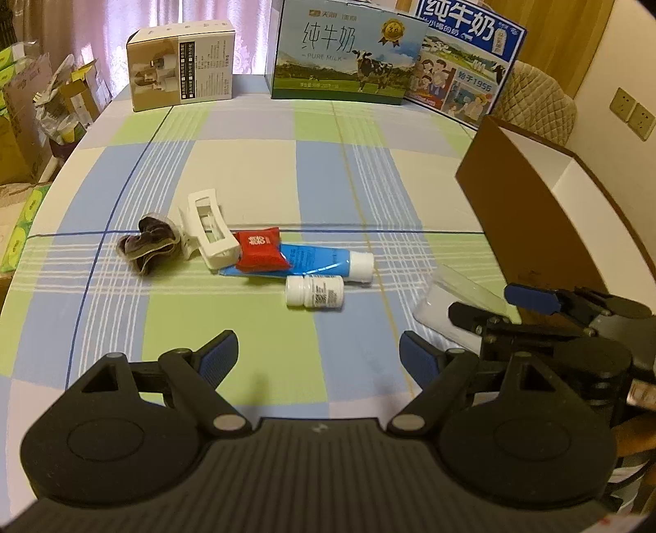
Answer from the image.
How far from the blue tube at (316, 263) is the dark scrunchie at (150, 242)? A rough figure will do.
About 15 cm.

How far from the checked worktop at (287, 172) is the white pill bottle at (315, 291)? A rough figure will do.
About 19 cm.

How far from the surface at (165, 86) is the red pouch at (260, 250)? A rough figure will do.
About 38 cm.

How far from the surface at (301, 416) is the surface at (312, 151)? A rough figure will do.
About 34 cm.

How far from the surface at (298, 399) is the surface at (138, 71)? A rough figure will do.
About 52 cm.

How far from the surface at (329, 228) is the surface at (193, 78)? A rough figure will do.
About 36 cm.

